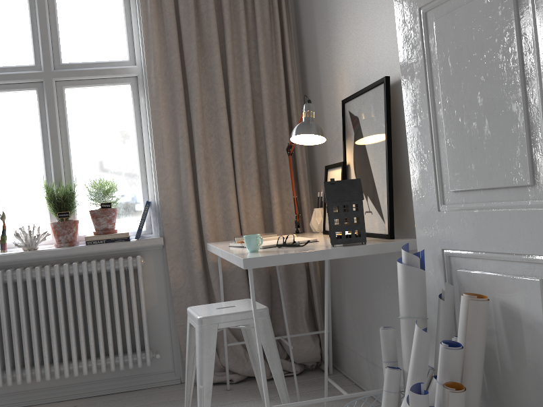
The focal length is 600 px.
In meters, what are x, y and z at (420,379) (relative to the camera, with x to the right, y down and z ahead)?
(0.37, 0.44, 1.52)

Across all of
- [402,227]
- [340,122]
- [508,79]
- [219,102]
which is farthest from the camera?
[219,102]

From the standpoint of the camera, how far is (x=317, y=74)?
3.22 metres

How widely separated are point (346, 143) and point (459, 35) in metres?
1.11

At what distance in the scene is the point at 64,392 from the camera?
319cm

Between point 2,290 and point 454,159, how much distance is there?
7.80 feet

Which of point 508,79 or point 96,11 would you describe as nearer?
point 508,79

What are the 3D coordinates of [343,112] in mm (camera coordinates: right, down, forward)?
(324, -415, 2735)

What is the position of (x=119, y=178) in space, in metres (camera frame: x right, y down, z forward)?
(-0.87, -0.14, 3.40)

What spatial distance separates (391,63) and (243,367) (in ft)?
5.83

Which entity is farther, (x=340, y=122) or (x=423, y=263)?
(x=340, y=122)

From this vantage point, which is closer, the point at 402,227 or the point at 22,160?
the point at 402,227

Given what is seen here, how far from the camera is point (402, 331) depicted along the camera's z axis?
1775mm

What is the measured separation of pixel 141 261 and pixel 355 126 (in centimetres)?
136

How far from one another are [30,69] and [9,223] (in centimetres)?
87

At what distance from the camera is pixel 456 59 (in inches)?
65.4

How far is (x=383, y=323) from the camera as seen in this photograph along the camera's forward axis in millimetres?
2656

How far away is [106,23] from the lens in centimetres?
340

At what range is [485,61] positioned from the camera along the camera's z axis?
1564 millimetres

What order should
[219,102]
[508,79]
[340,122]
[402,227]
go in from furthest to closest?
1. [219,102]
2. [340,122]
3. [402,227]
4. [508,79]

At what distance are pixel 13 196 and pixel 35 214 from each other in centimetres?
16

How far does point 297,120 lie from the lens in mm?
3363

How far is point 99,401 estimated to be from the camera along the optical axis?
3.11m
